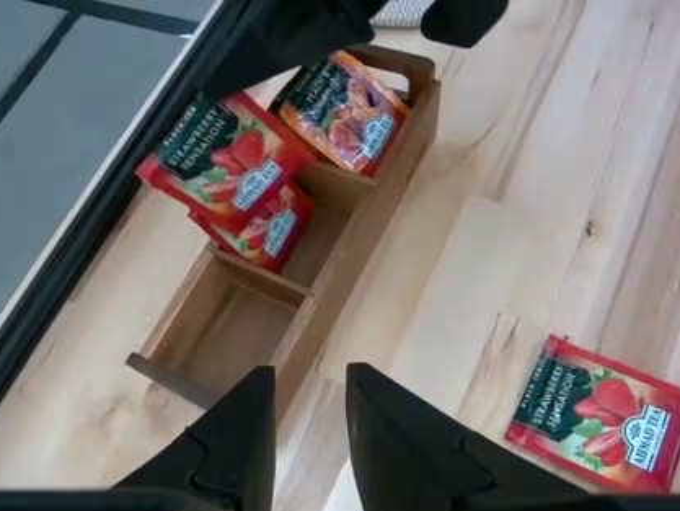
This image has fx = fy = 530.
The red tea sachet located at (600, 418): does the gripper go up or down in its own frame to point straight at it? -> It's down.
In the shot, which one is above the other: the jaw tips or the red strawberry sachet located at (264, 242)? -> The red strawberry sachet located at (264, 242) appears above the jaw tips in the shot.
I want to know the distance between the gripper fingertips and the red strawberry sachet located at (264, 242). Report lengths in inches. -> 8.7in, roughly.
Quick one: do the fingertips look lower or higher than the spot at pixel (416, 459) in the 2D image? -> The fingertips are higher in the 2D image.
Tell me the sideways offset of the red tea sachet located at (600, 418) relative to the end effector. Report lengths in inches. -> About 6.4in right.
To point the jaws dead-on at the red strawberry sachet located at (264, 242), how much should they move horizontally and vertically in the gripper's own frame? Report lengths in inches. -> Move the gripper 0.5in left and 0.9in down.
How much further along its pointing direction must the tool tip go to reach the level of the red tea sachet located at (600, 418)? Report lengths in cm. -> 13.7cm or so.
